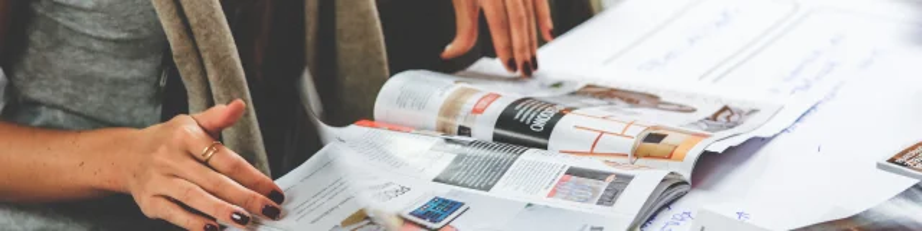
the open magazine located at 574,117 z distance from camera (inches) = 44.6
